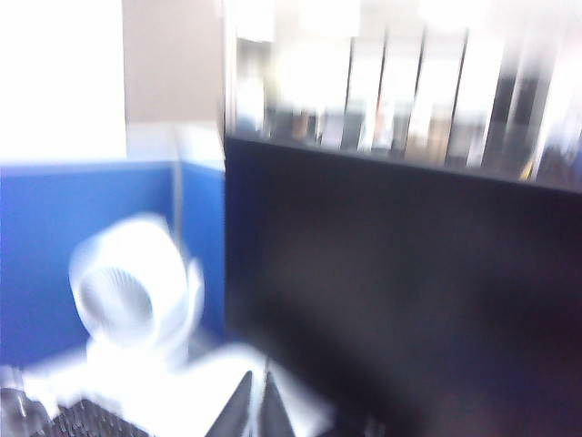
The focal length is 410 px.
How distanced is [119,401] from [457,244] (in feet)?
2.114

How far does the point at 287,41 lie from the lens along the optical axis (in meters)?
2.378

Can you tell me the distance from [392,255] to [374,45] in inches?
88.12

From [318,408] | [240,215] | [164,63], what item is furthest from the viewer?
[164,63]

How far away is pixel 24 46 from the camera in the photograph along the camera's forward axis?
1.443 m

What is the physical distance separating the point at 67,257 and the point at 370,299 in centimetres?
61.4

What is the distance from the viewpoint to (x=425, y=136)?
7.780 ft

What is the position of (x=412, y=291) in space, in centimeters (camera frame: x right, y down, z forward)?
(12.7, 8.2, 45.4)

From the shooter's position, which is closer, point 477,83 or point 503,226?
point 503,226

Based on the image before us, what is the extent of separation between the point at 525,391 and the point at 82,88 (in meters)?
1.756

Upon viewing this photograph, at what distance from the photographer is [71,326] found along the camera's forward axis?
0.839 meters

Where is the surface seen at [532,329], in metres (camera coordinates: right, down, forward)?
(0.214, 0.101, 0.376)

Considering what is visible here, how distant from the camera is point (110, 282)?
793 millimetres

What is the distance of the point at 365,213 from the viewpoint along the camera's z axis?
0.472m

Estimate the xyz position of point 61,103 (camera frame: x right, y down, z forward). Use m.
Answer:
(-0.893, -0.432, 1.580)

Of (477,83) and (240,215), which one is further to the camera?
(477,83)

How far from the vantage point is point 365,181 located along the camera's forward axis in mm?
461

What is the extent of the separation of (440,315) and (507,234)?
117 mm

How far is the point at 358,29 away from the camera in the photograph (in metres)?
2.438

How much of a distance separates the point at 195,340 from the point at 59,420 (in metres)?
0.336

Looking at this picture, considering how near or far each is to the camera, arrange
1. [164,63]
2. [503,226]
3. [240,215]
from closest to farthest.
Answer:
1. [503,226]
2. [240,215]
3. [164,63]

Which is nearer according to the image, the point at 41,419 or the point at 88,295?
the point at 41,419

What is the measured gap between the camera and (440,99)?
7.497ft
